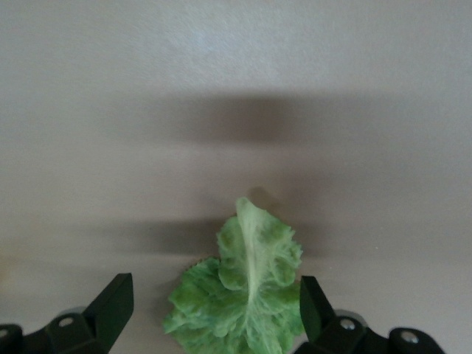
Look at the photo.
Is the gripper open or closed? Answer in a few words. It is open.
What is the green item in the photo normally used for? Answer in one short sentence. It is normally eaten, often in salads or sandwiches.
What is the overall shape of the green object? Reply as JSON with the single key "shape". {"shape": "irregular fan with ruffled edges, narrowing at the top"}
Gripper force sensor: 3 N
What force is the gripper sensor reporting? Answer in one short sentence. The gripper force sensor reports 3 N.
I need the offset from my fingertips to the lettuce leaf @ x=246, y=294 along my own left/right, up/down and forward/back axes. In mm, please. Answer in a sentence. In gripper coordinates, the offset from the fingertips to the lettuce leaf @ x=246, y=294 is 18 millimetres to the right, 32 millimetres down and 43 millimetres forward.
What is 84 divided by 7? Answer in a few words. It is 12.
